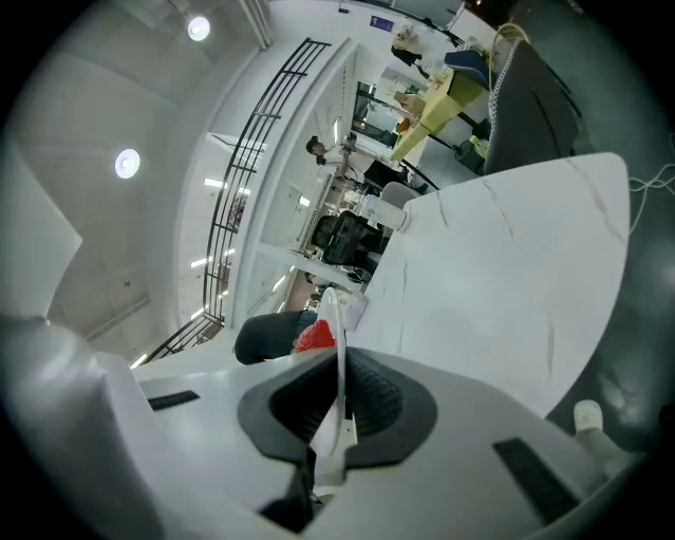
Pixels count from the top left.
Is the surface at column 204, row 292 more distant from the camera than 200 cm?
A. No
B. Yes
B.
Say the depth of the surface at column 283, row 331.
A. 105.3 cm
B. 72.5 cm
A.
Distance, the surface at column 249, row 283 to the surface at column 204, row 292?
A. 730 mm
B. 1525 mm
B.
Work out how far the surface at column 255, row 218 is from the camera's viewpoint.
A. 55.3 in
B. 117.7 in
B.
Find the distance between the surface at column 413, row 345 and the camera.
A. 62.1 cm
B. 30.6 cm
B.
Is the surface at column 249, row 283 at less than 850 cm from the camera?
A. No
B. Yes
B.
